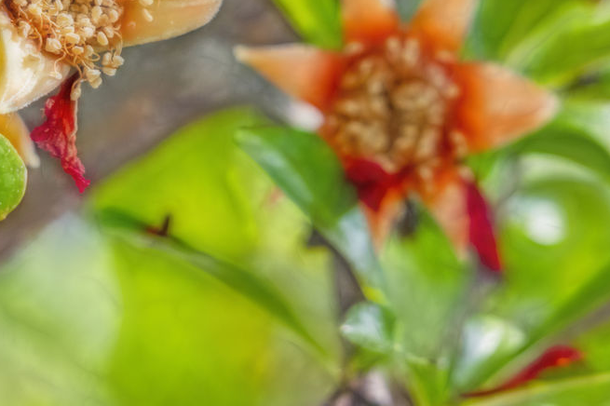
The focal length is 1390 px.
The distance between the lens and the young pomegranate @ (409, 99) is 19 centimetres.
